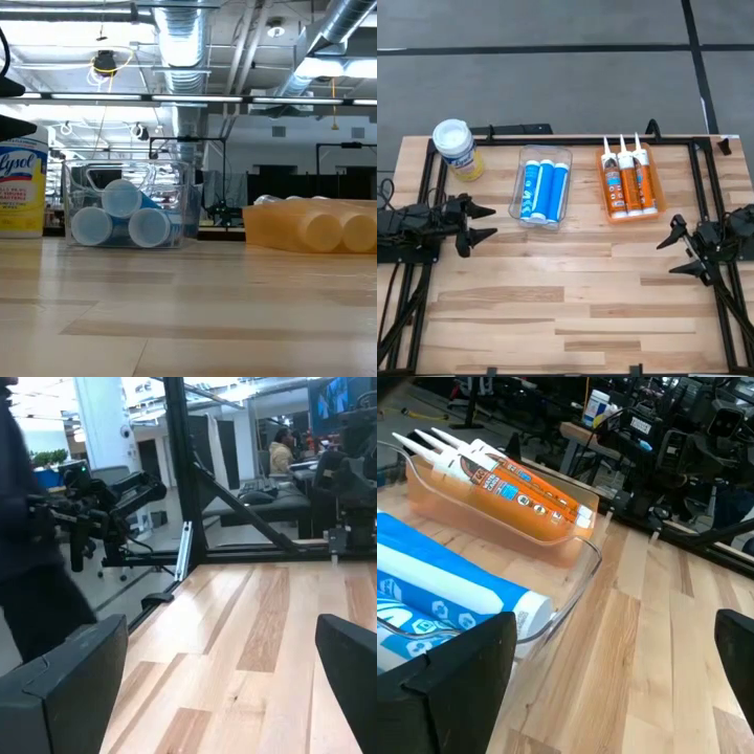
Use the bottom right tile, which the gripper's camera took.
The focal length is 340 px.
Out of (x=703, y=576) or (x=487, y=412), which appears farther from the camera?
(x=487, y=412)

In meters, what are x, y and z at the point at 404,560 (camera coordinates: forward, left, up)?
(0.260, 0.119, 0.003)

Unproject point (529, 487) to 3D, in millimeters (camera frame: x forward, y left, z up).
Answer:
(514, 53, 116)

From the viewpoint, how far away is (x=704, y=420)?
53.3 centimetres

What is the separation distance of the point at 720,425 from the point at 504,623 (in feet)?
1.81

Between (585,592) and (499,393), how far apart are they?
444.1 cm

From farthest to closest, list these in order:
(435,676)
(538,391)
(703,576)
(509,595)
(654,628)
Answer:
(538,391) > (703,576) > (654,628) > (509,595) > (435,676)

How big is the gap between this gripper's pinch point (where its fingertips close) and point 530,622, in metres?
0.13

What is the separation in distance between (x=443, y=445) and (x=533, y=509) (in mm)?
172

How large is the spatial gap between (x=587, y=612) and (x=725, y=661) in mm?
317

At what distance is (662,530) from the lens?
2.447ft

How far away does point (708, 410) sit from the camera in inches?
20.70

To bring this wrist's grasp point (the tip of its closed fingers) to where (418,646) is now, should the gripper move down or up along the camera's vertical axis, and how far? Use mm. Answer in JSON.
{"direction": "down", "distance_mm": 32}

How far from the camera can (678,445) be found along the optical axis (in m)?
0.52

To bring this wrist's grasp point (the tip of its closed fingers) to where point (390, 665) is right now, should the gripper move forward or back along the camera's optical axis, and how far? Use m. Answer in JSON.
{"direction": "forward", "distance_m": 0.115}

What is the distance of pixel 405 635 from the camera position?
224 millimetres

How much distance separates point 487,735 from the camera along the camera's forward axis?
0.09 m

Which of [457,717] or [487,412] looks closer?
[457,717]

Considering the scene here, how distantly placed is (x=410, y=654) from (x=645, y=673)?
0.753 feet

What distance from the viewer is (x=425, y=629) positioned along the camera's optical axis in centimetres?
23.0

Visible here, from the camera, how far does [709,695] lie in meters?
0.35

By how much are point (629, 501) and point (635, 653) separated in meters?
0.44

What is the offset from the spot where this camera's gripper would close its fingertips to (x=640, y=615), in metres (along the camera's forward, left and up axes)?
(0.334, -0.082, -0.045)

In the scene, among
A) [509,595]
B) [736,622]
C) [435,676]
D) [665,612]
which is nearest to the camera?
[435,676]

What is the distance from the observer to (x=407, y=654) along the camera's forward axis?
22.0 centimetres

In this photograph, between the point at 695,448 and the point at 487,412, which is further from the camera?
the point at 487,412

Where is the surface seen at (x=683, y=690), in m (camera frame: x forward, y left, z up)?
(0.344, -0.123, -0.131)
